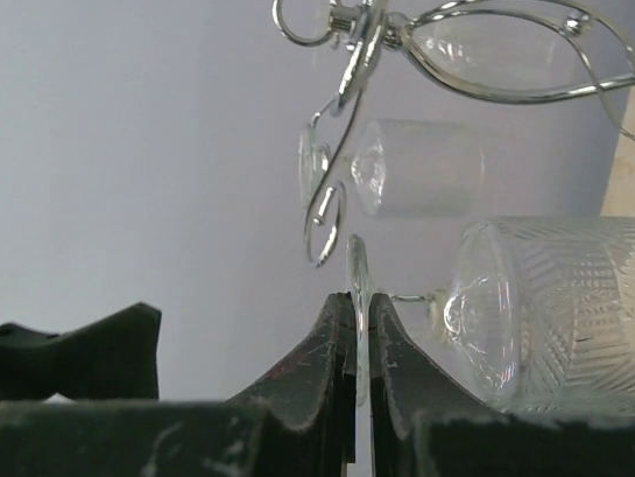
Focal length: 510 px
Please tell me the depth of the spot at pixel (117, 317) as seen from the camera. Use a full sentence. The camera is separated from the spot at pixel (117, 317) by 25.1 centimeters.
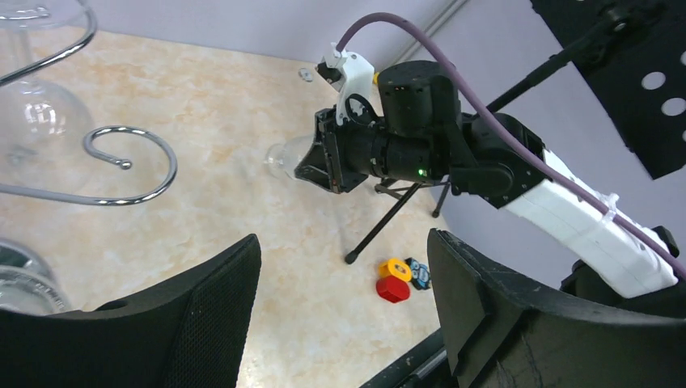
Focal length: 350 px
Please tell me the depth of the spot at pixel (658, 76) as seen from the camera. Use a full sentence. The camera is separated from the spot at pixel (658, 76) by 45.0 centimeters.
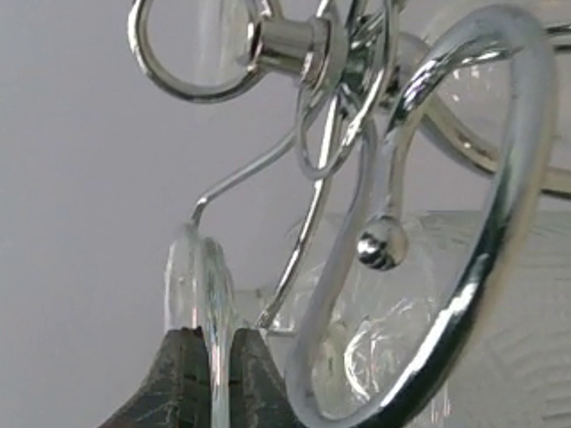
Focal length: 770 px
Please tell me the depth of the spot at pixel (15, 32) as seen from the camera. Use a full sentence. The camera is separated from the spot at pixel (15, 32) by 44.2 centimeters.
